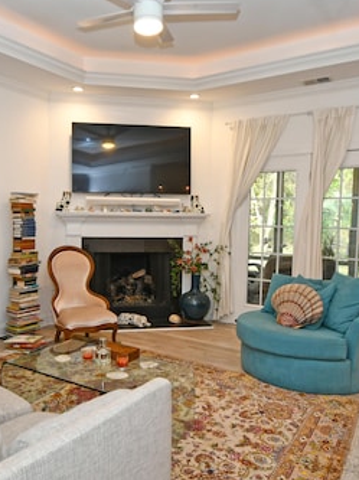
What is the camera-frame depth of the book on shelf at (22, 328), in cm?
449.6
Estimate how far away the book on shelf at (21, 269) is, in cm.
449.6
